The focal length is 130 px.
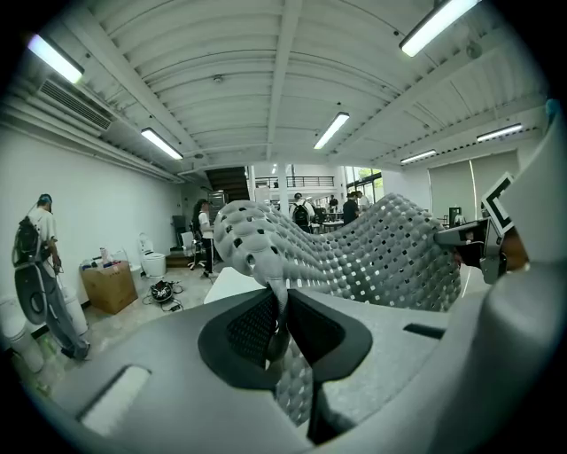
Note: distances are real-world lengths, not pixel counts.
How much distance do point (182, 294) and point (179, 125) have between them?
2.638 meters

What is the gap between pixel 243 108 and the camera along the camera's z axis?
5.014ft

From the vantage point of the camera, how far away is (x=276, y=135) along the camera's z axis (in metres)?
2.369

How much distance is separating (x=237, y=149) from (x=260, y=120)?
3.735ft

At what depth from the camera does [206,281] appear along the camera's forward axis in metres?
2.099

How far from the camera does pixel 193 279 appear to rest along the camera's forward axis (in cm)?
212.0

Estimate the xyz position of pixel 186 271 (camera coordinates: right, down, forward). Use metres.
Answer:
(-2.041, 1.008, 2.452)

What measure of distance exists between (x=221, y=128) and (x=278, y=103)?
1134mm

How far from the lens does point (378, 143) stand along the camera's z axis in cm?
253.6

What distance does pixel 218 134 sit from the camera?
205.3 centimetres

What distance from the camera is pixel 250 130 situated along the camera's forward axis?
2116 millimetres

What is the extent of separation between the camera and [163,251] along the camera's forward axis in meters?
2.796

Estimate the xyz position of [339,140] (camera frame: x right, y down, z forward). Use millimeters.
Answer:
(1366, -1959, 2598)

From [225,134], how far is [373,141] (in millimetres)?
3319

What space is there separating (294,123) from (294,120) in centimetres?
10.1

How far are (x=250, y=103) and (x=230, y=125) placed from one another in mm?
605

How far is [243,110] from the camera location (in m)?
1.566

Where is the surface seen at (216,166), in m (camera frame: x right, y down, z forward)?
(-1.615, -1.506, 3.015)
